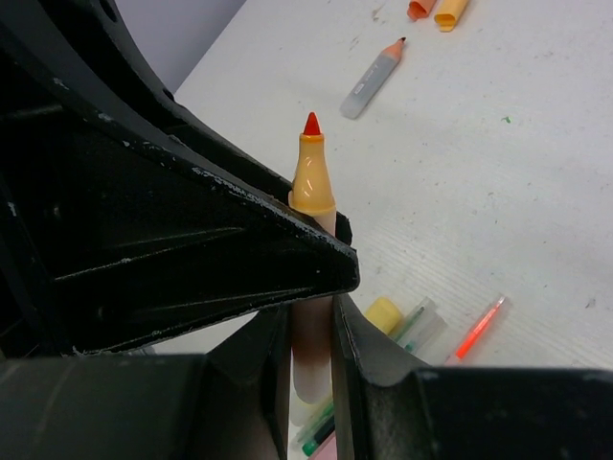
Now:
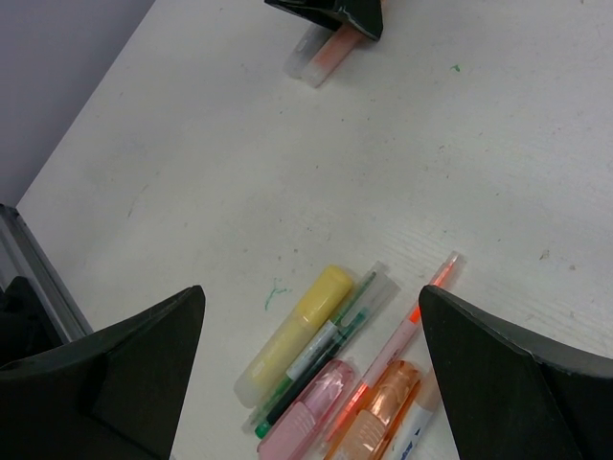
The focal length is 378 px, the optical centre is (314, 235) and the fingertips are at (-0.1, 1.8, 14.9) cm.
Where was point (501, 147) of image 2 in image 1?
[549, 197]
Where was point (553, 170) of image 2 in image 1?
[600, 223]
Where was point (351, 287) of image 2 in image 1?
[400, 319]
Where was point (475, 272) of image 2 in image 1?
[521, 315]
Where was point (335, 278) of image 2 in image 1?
[386, 310]
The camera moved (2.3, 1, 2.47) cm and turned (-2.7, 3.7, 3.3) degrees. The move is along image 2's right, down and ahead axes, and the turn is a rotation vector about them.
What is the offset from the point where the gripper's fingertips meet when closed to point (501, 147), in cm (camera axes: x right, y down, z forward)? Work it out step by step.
Same point in image 1: (549, 197)
Lens distortion: small
Without the rotation = (549, 197) rotated by (2.7, -3.7, -3.3) degrees = (515, 168)
Disparity in y = 168 - 147 = 21 px
Pixels from centre = 168 - 235 = -67 px
Depth = (focal length * move down - pixels from centre * move ahead) / disparity = (378 * 1 - (-67) * 2.47) / 21 = (378 - (-165.49)) / 21 = 543.49 / 21 = 25.9 cm
Right of the camera ~ 13.0 cm
Down from the camera ~ -6.1 cm
Offset = (right, down, depth) - fingertips = (13.0, -6.1, 25.9) - (-0.1, 1.8, 14.9) = (13.1, -7.9, 11.0) cm
Is that point where the fingertips would close? no
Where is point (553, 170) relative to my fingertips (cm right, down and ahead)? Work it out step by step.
Same point in image 1: (600, 223)
Lens distortion: small
Without the rotation = (600, 223) rotated by (2.7, -3.7, -3.3) degrees = (563, 191)
Disparity in y = 191 - 170 = 21 px
Pixels from centre = 191 - 235 = -44 px
Depth = (focal length * move down - pixels from centre * move ahead) / disparity = (378 * 1 - (-44) * 2.47) / 21 = (378 - (-108.68)) / 21 = 486.68 / 21 = 23.2 cm
Right of the camera ~ 14.9 cm
Down from the camera ~ -4.1 cm
Offset = (right, down, depth) - fingertips = (14.9, -4.1, 23.2) - (-0.1, 1.8, 14.9) = (15.0, -5.9, 8.3) cm
Is that point where the fingertips would close? no
